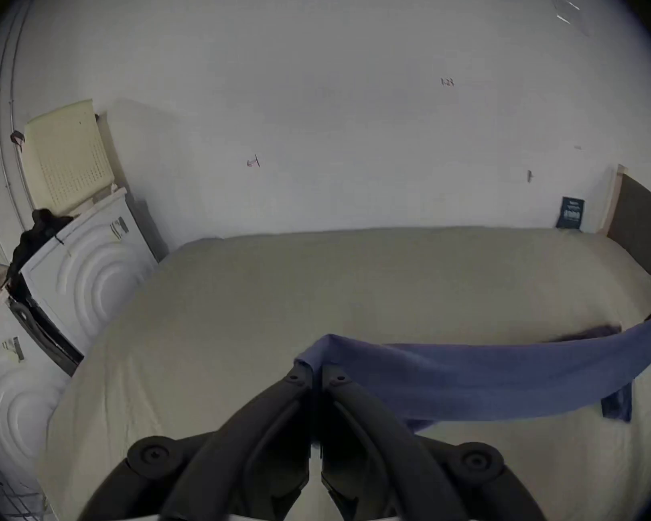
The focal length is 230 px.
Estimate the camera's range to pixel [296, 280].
~55.8 centimeters.
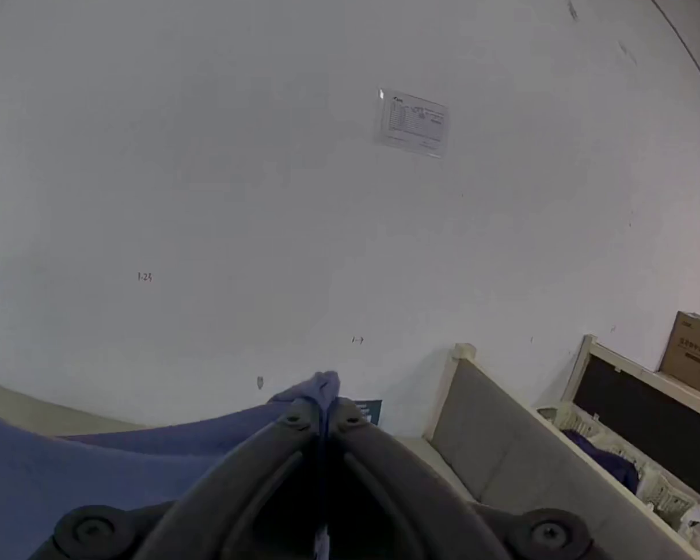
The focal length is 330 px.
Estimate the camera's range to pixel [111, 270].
~70.7 centimeters.
